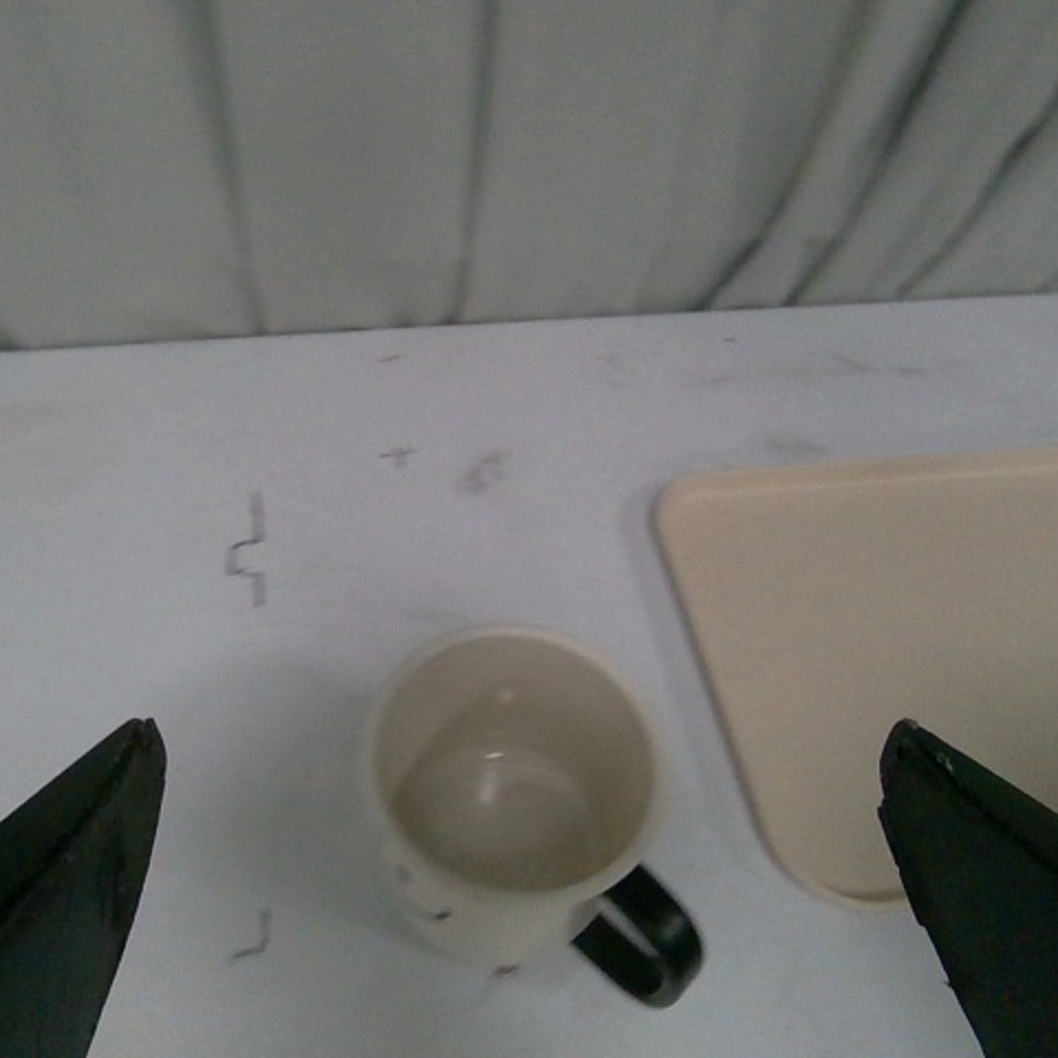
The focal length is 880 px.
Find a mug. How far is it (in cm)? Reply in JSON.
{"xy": [510, 748], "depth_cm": 35.8}
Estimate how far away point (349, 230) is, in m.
0.46
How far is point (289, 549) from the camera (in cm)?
43.0
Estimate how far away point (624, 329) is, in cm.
54.1
